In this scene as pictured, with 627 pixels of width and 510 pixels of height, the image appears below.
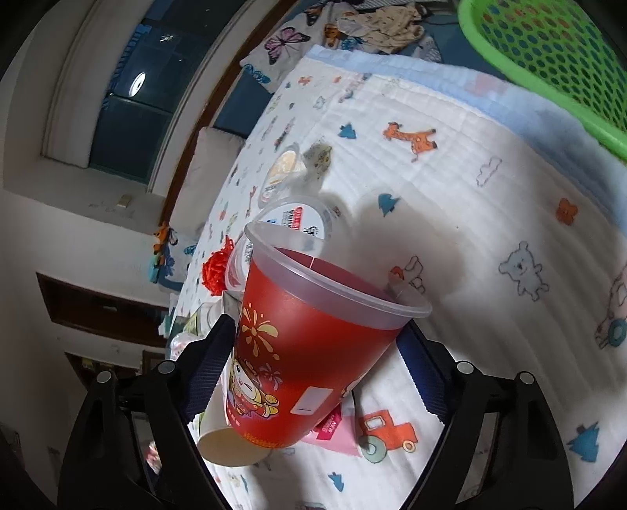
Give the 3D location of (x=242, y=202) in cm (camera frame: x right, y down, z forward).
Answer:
(-12.9, -8.9, 40.9)

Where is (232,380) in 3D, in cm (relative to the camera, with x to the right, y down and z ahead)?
(-4.4, 6.7, 11.0)

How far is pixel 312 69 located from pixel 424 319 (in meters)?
0.421

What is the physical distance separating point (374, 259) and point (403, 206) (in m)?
0.042

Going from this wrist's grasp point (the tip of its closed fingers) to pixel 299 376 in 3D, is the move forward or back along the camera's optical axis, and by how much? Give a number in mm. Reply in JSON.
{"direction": "back", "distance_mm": 40}

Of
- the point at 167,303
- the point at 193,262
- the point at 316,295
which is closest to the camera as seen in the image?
the point at 316,295

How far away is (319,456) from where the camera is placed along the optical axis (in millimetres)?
151

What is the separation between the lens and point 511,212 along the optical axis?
3.77 inches

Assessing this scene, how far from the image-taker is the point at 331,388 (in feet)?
0.309

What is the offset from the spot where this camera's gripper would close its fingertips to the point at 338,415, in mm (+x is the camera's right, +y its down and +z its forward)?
(14, 69, 1)

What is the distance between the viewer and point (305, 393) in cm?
9.2

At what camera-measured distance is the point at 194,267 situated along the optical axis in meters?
0.617

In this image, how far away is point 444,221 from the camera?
128 mm

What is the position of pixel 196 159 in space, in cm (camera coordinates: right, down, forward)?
(-58.7, -46.2, 103.6)

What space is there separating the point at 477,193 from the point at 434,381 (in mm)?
104

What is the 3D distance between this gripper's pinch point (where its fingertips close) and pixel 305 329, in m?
0.047

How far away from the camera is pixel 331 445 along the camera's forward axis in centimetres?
13.3

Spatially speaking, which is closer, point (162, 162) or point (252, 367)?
point (252, 367)

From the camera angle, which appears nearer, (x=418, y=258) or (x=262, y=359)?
(x=262, y=359)

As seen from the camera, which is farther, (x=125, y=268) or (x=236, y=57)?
(x=125, y=268)

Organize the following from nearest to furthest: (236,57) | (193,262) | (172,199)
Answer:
(193,262) < (236,57) < (172,199)

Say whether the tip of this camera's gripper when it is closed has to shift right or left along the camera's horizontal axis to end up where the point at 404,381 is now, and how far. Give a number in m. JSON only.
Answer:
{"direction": "right", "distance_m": 0.052}

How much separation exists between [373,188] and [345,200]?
30 mm

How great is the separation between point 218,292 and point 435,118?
0.283 meters

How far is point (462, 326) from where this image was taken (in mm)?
107

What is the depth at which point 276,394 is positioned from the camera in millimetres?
93

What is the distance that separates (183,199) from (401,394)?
1.287 m
